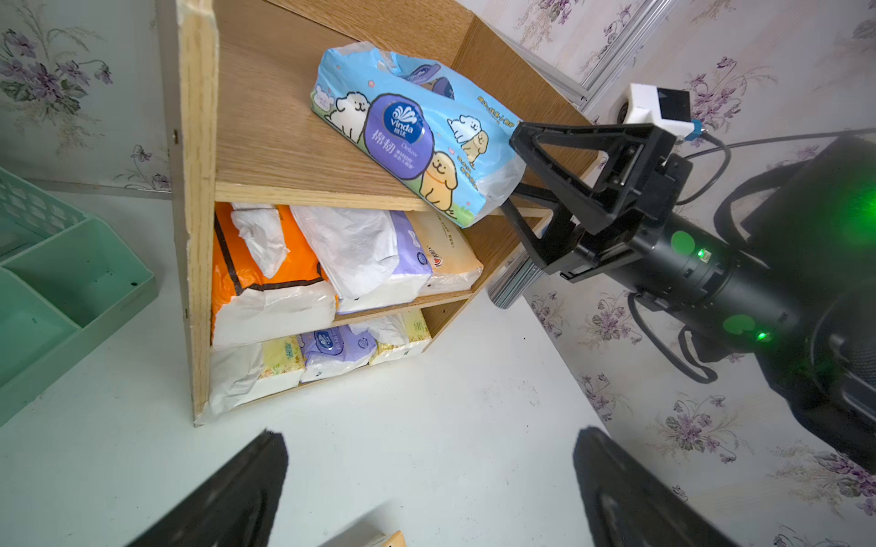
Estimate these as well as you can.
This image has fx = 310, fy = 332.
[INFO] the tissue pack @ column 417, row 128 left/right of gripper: left
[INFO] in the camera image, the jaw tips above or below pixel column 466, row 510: above
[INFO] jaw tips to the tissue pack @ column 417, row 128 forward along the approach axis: 16.0 cm
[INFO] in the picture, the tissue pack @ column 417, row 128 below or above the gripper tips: above
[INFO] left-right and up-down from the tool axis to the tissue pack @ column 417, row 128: left 1.0 cm, then up 7.4 cm
